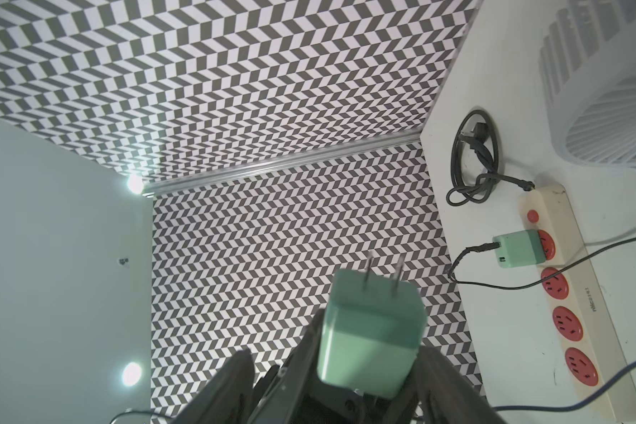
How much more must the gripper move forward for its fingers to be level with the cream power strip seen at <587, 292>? Estimated 0.142 meters.
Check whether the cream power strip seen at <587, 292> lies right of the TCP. yes
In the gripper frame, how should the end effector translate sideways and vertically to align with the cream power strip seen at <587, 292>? It's 0.295 meters to the right and 0.098 meters down.
